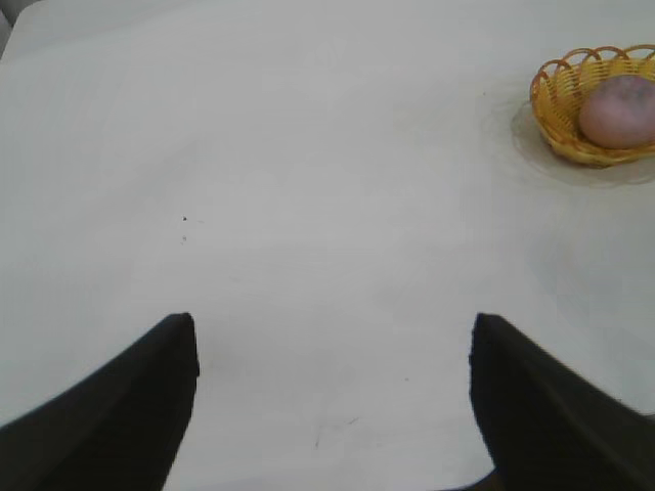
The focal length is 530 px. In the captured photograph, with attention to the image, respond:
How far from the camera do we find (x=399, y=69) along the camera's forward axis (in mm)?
540

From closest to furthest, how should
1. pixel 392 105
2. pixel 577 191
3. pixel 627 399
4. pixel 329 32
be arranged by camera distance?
1. pixel 627 399
2. pixel 577 191
3. pixel 392 105
4. pixel 329 32

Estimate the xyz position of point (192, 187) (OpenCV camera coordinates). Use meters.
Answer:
(-0.122, -0.038, 0.457)

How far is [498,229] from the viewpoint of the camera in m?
0.42

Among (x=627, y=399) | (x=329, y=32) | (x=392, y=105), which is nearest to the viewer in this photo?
(x=627, y=399)

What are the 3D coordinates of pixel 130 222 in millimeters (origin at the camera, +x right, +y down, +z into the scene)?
(-168, -8, 439)

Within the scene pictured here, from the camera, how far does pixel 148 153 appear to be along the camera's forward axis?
482 mm

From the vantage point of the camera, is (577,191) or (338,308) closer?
(338,308)

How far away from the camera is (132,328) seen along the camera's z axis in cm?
38.4

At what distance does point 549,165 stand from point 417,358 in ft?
0.71

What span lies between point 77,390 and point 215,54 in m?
0.53

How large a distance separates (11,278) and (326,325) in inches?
9.79

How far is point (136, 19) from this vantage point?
600mm

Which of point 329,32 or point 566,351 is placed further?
point 329,32

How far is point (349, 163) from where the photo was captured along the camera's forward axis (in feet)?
1.54

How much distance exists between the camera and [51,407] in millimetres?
80

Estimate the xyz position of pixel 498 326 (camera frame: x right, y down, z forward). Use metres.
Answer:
(0.036, 0.021, 0.115)

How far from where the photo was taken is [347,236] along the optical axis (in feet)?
1.39

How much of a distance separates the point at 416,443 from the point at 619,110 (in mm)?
304

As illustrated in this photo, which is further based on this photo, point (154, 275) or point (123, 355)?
point (154, 275)

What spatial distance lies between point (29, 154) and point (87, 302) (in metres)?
0.18

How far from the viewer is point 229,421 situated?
344 mm

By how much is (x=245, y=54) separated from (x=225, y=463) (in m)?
0.40
